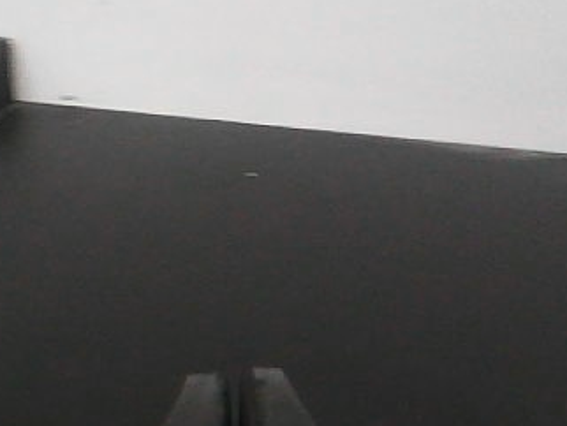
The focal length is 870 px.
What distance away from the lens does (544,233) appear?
2.353ft

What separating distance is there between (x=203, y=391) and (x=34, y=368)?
0.432 metres

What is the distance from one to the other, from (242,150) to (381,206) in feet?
0.525

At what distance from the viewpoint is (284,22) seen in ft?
2.787

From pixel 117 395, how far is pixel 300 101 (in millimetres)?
461

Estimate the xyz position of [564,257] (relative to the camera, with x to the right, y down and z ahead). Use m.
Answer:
(0.214, 0.034, 0.684)

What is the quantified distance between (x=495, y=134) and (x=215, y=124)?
279 millimetres

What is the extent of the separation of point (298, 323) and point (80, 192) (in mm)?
254

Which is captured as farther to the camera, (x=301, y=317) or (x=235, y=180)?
(x=235, y=180)

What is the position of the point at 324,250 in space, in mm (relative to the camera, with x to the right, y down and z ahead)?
(32, 29, 669)

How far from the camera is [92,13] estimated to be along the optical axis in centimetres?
87.0

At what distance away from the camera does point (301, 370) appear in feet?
1.740

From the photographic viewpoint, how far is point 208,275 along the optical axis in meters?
0.624

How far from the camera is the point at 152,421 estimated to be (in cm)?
48.0

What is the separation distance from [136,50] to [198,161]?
0.160 meters

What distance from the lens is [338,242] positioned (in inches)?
26.84

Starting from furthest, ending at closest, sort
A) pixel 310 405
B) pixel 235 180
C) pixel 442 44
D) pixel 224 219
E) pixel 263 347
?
pixel 442 44, pixel 235 180, pixel 224 219, pixel 263 347, pixel 310 405

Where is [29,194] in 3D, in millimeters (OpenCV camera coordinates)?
(-214, -16, 721)

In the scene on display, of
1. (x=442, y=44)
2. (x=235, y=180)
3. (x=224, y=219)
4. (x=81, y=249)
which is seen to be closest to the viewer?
(x=81, y=249)

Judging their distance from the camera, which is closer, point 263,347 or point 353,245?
point 263,347

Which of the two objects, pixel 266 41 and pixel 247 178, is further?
pixel 266 41

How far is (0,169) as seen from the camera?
759 mm

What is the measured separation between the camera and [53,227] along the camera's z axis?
2.204 ft
